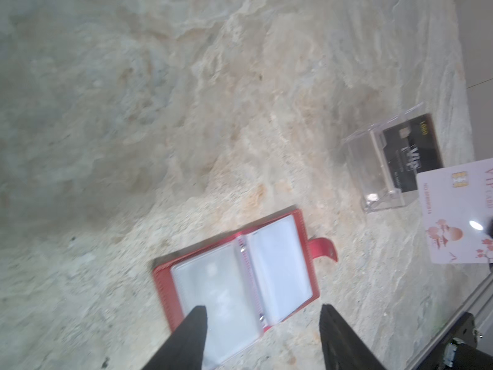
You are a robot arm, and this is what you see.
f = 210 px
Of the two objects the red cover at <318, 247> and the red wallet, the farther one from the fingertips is the red cover.
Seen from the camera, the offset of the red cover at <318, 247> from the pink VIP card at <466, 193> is 11.0 centimeters left, 6.1 centimeters down and 7.2 centimeters forward.
